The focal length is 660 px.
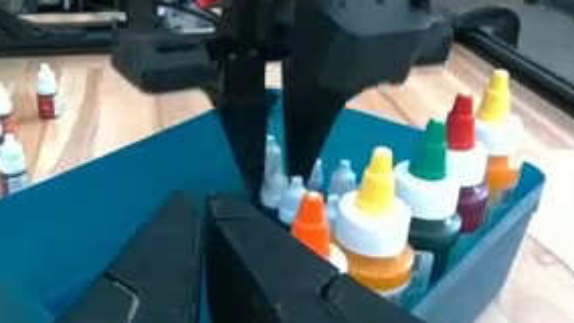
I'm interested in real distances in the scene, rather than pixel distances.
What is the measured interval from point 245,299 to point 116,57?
27.0 centimetres

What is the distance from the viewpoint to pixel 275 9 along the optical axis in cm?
30.8

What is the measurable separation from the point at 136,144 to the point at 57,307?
0.097 meters

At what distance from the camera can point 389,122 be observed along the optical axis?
16.62 inches

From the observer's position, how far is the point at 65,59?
0.734m

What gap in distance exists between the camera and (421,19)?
295 mm

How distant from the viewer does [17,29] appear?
74.3 centimetres

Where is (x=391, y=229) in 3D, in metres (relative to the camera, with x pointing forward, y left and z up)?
(0.263, -0.037, -0.025)

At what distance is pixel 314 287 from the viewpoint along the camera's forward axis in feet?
0.248

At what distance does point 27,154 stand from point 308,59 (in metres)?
0.295

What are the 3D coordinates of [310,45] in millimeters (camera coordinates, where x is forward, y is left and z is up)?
(298, -9, 52)

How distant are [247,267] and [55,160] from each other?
445mm

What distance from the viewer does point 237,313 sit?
84 millimetres

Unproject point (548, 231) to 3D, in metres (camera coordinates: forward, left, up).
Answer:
(0.460, -0.161, -0.043)

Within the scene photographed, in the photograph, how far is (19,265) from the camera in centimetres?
31.5

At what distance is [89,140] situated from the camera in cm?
52.7
